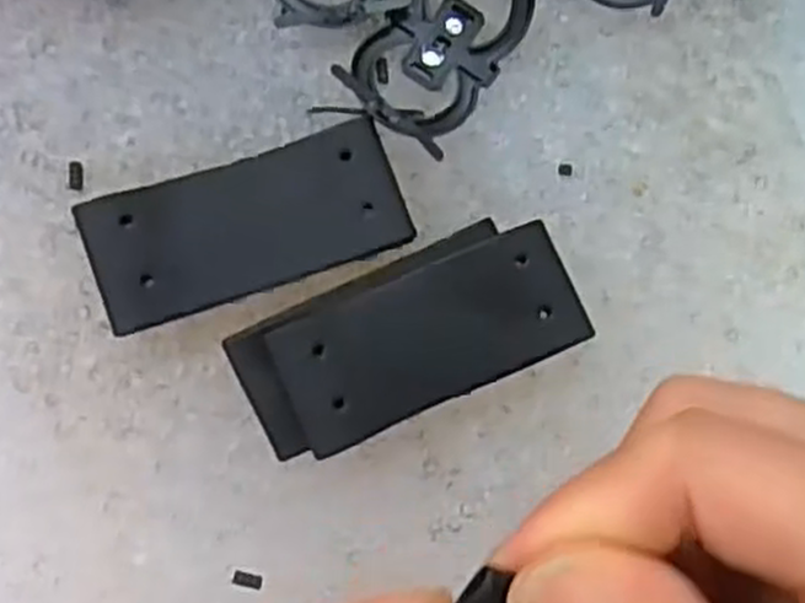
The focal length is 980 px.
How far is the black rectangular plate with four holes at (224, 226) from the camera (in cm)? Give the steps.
Endpoints: (92, 272), (394, 177)
Physical size ≈ 6.3 cm
Size in the image = √((394 - 92)² + (272 - 177)²) = 317 px
Depth = focal length · physical size / size in the image = 980 · 6.3 / 317 = 19.5 cm
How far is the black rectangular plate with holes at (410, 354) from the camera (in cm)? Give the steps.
Endpoints: (287, 398), (566, 273)
Physical size ≈ 6.0 cm
Size in the image = √((566 - 287)² + (398 - 273)²) = 306 px
Depth = focal length · physical size / size in the image = 980 · 6.0 / 306 = 19.2 cm
